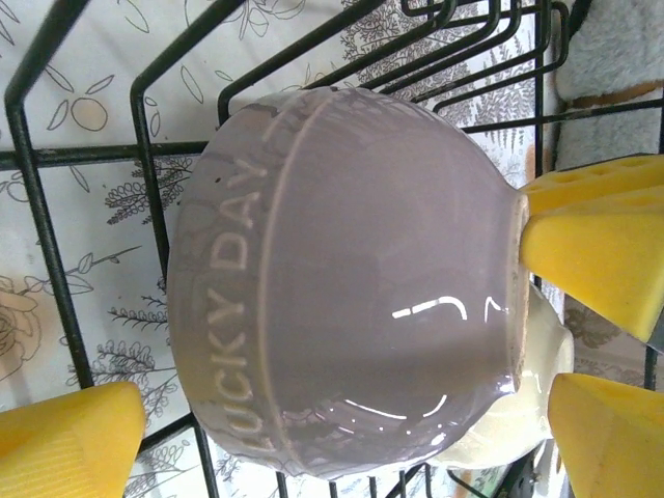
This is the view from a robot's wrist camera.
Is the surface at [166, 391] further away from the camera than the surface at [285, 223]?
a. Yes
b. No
a
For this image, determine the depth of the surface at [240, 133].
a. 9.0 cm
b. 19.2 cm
a
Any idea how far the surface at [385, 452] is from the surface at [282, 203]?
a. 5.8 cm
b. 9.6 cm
a
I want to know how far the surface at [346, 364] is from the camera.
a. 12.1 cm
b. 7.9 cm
b
